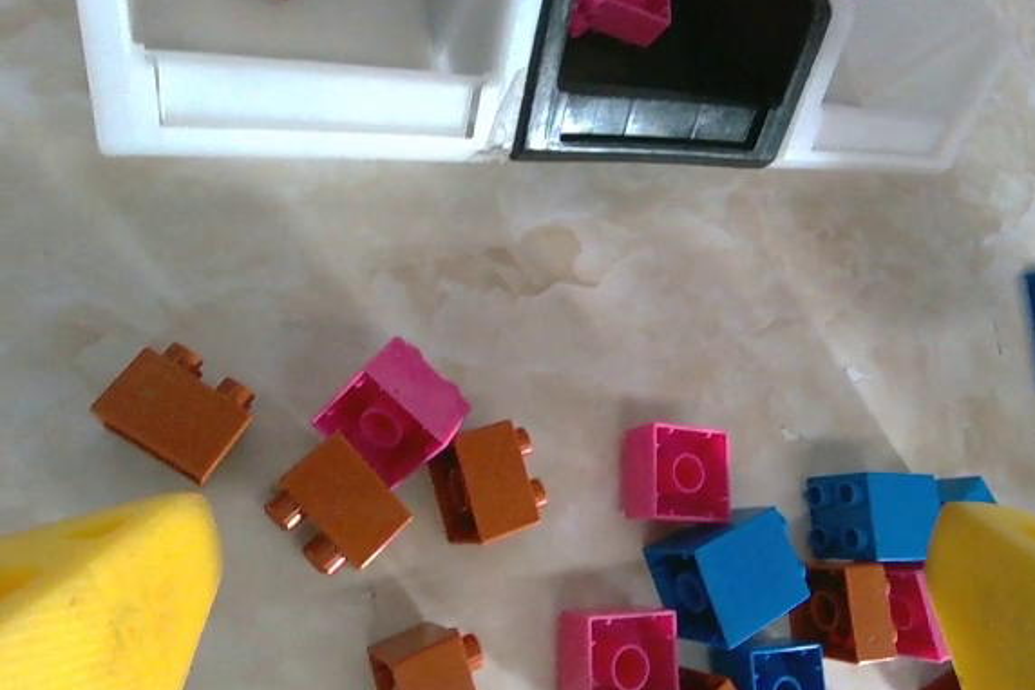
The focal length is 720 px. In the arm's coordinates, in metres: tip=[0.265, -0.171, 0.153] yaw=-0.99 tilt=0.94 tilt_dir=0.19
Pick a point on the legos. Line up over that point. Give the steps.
Legos: pixel (690, 473)
Where the gripper would land: (372, 549)
Error right in the image ≈ 0.110 m
Error up in the image ≈ 0.027 m
Image right, in the arm's axes = (cos(yaw), sin(yaw)) = (cos(-0.99), sin(-0.99)) = (0.549, -0.836)
Image up, in the arm's axes = (-sin(yaw), cos(yaw)) = (0.836, 0.549)
Move = error right · image right + error up · image up = 0.110 · (0.549, -0.836) + 0.027 · (0.836, 0.549) = (0.083, -0.077) m
Goal = tip + move = (0.265, -0.171) + (0.083, -0.077) = (0.348, -0.248) m
Length of the move = √(0.083² + (-0.077)²) = 0.113 m
Lined up before the move (within 0.02 m)? 0.113 ≥ 0.02, so no
